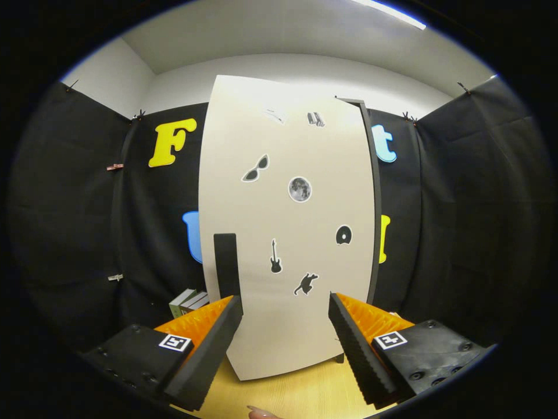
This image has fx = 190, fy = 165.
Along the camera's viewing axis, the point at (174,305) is 46 cm out.
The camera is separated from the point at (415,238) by 82 cm.
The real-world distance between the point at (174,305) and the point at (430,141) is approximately 146 cm.
